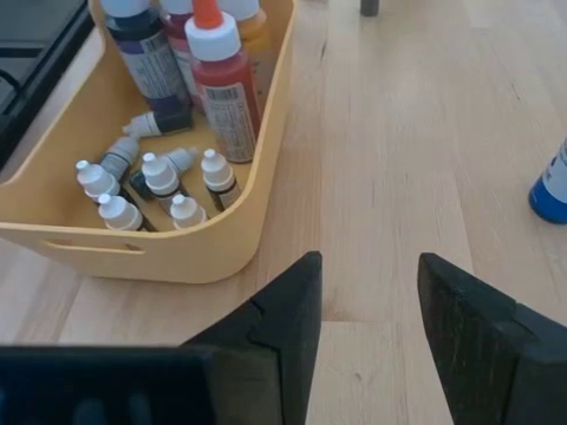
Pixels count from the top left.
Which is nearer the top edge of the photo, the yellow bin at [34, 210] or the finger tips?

the yellow bin at [34, 210]

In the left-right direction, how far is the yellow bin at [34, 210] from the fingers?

17.6 centimetres left

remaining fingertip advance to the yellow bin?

9.8 centimetres

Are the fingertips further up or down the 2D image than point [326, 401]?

up

